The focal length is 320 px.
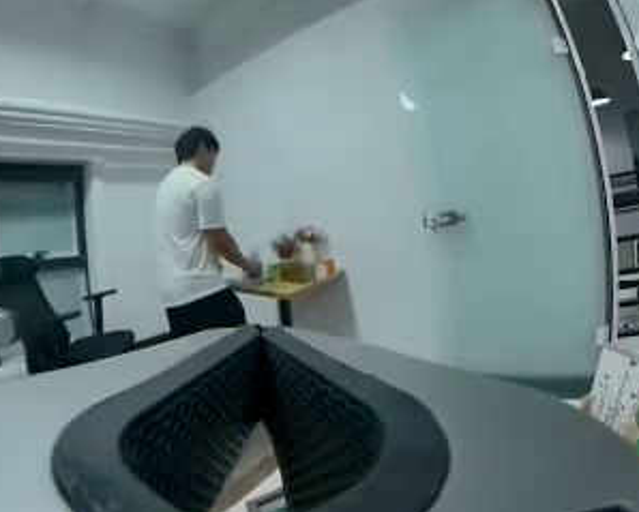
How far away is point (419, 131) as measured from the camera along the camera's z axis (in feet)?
6.016

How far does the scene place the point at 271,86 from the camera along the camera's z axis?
2416 mm

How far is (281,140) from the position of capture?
2.459 meters

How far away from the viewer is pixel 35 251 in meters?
2.273

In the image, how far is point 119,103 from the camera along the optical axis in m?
2.454

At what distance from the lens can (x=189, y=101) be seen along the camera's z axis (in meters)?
3.103

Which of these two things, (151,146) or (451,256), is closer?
(451,256)

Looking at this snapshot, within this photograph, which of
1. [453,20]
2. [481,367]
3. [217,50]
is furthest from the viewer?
[217,50]

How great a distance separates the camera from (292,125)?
237.6cm

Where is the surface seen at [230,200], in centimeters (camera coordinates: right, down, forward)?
(-83.9, -51.1, 296.0)

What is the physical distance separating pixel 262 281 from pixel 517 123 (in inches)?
71.10

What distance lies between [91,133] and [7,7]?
1.409 m

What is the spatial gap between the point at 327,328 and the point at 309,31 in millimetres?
2308

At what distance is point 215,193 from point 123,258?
2.014 m

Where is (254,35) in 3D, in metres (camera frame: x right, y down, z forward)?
(-0.552, -1.995, 2.440)

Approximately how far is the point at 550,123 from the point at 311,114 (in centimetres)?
155.1

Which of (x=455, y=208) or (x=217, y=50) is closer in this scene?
(x=455, y=208)

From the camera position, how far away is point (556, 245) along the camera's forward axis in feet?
5.109

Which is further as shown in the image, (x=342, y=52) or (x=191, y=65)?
(x=191, y=65)

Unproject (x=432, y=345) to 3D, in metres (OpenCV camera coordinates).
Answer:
(0.703, 0.576, 2.085)

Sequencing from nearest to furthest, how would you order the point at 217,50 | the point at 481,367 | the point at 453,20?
the point at 453,20, the point at 481,367, the point at 217,50

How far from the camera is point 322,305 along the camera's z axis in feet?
8.318

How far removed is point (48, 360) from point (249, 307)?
180.1 centimetres
